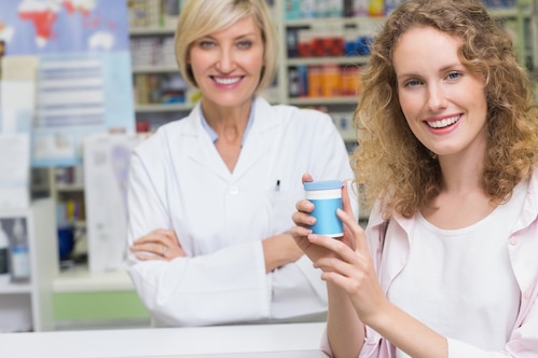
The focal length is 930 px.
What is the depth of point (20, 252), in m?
3.94
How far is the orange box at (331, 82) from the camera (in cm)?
664.8
